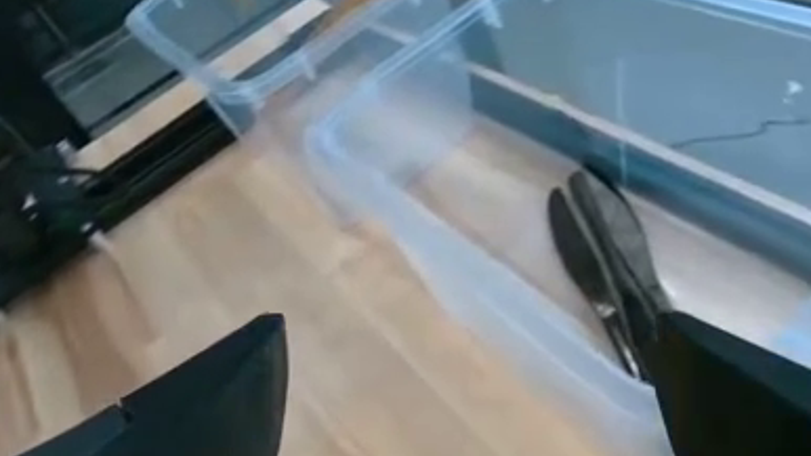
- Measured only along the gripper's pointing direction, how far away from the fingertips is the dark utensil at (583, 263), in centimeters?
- Around 29.4 centimeters to go.
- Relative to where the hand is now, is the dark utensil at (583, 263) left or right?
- Looks like right.
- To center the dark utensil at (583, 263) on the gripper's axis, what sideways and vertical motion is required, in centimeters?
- Go 9.2 centimeters right and 11.8 centimeters down.
